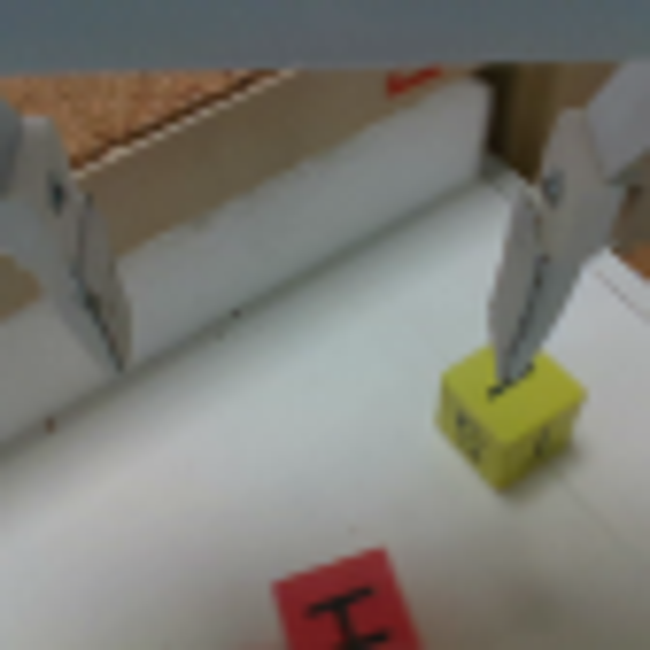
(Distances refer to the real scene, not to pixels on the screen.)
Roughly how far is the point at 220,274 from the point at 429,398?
0.094m

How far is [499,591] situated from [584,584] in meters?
0.028

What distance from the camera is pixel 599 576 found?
0.877 ft

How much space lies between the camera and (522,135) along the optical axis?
0.386 metres

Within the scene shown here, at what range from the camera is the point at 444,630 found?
261 millimetres

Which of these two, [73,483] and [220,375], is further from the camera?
[220,375]

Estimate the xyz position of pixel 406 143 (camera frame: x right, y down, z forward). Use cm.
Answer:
(2.9, -7.3, 32.5)

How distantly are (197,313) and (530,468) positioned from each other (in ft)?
0.461

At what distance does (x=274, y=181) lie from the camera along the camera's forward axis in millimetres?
296

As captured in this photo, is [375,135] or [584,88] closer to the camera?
[375,135]

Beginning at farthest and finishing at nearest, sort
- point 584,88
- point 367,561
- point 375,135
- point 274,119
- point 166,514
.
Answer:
point 584,88
point 375,135
point 166,514
point 274,119
point 367,561

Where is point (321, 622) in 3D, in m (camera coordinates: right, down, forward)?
(-0.003, 0.084, 0.231)

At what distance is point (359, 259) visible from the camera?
350 mm

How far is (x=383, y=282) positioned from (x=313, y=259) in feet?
0.103

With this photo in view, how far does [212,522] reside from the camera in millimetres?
288

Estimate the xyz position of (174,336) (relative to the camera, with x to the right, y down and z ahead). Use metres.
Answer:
(-0.064, 0.004, 0.327)

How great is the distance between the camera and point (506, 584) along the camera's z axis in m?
0.268

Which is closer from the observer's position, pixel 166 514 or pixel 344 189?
pixel 166 514

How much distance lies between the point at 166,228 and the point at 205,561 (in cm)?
11.4

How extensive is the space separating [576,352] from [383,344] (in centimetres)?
7.5

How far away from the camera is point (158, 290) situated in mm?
304

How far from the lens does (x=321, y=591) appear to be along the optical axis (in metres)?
0.236

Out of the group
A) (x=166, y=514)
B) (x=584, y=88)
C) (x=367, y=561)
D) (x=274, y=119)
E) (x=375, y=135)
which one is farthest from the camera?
(x=584, y=88)
